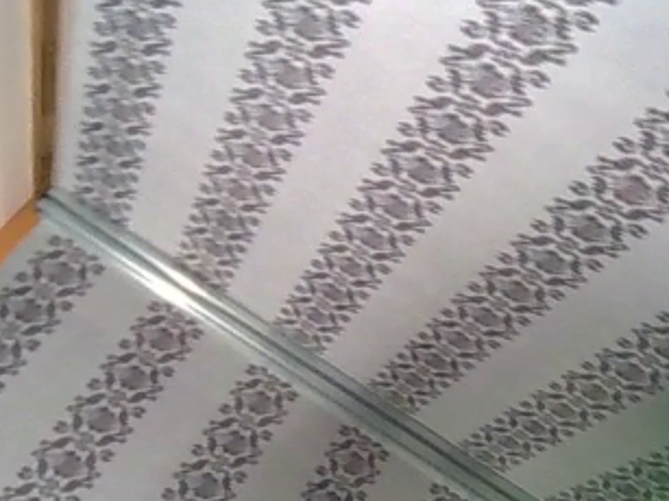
From where this photo was taken, how far away is pixel (613, 72)? No need to be exact. Reply in plain English.
Approximately 57 cm.

What is the depth value of pixel (147, 205)? No need to be exact. Reply in plain English.
Its depth is about 98 cm.

Range to pixel (147, 153)? No need to be exact. Reply in plain English.
91 cm.

Compute the depth of pixel (417, 227) in camera coordinates. No need to be exact. Reply in plain English.
About 79 cm from the camera.

Between pixel (572, 131) and pixel (619, 338), how much farther out is the latter? No need to be exact. Reply in plain English.
Around 13 cm deeper.

Guess how far pixel (386, 133) is from the lens. No need to be exact. Reply in plain English.
Close to 72 cm.

Can you estimate how far pixel (417, 227) is from pixel (619, 338)? No need to be exact. Reply in plain English.
roughly 21 cm

